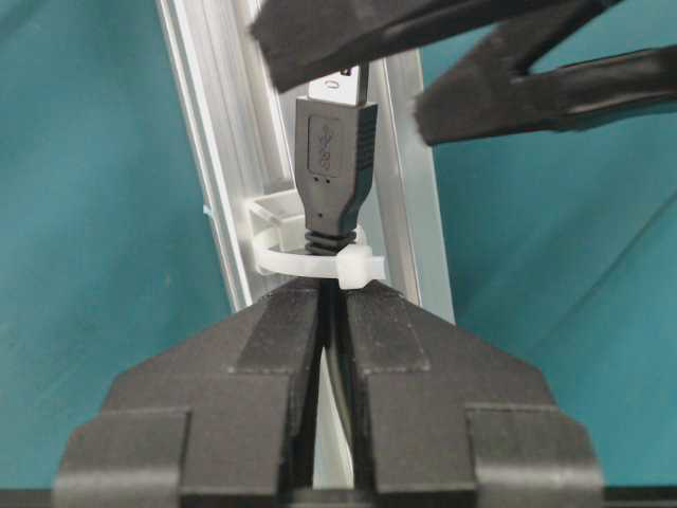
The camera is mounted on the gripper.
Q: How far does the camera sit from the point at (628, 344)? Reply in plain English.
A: Estimated at 27.2 centimeters.
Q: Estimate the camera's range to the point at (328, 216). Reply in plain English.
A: Maybe 14.9 centimeters.
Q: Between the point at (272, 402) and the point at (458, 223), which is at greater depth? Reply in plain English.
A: The point at (458, 223) is more distant.
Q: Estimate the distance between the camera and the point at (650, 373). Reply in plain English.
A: I'd say 28.0 centimeters.
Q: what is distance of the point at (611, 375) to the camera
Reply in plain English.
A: 27.2 centimeters or so.
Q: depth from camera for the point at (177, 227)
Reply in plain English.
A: I'd estimate 19.6 centimeters.
